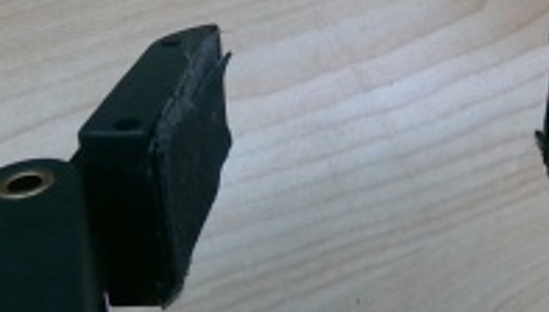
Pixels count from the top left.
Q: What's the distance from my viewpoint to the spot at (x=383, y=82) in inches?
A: 8.0
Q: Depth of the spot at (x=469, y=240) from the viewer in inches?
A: 7.0
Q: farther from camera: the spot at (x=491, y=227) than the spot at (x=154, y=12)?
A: no
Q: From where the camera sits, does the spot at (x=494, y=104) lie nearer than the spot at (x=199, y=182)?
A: no
